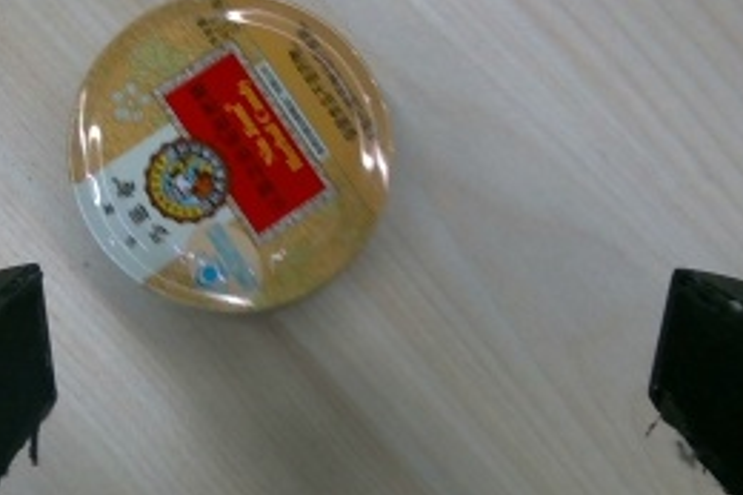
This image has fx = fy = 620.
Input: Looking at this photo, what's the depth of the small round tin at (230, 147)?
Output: Approximately 13 centimeters.
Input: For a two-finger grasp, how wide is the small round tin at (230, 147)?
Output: About 7 centimeters.
